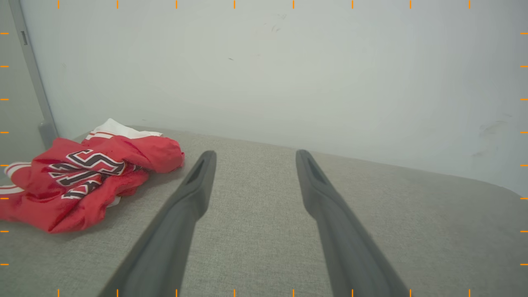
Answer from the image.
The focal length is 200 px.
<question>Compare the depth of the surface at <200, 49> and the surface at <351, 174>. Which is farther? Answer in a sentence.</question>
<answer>The farther one is the surface at <200, 49>.</answer>
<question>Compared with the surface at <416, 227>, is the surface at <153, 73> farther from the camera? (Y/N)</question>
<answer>Y</answer>
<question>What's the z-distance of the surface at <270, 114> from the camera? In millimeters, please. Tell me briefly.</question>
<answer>628mm.</answer>
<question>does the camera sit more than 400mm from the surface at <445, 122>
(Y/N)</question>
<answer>Y</answer>
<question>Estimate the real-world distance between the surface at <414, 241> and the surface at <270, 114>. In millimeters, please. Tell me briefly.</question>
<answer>Around 459mm, point to point.</answer>
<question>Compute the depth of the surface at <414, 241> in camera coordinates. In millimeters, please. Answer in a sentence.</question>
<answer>The camera is 278mm from the surface at <414, 241>.</answer>
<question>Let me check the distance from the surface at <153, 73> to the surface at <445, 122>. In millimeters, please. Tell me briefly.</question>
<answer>~900mm</answer>
